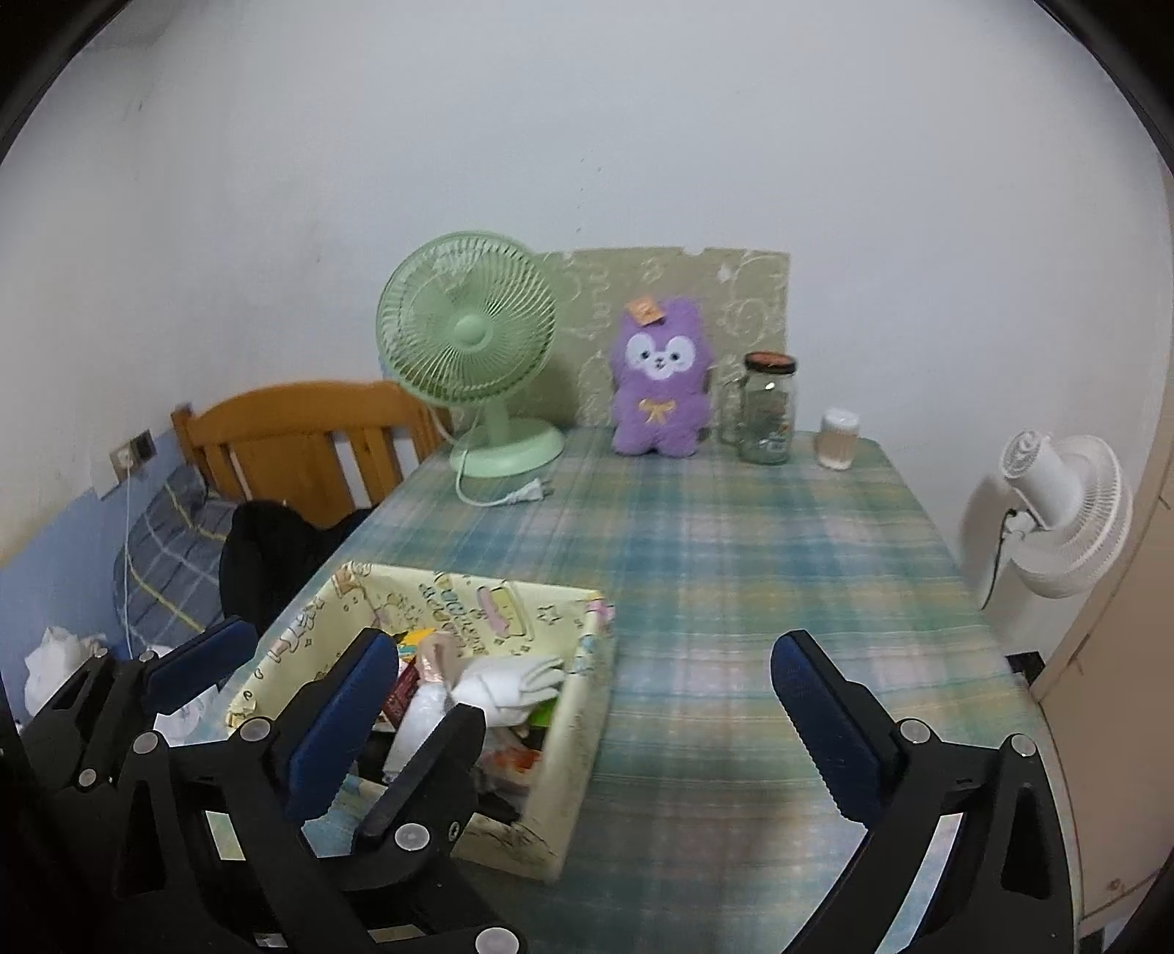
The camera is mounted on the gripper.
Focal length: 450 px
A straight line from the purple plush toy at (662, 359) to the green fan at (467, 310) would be 10.3 inches long.
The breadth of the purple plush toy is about 4.9 inches.
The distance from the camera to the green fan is 18.0 inches.
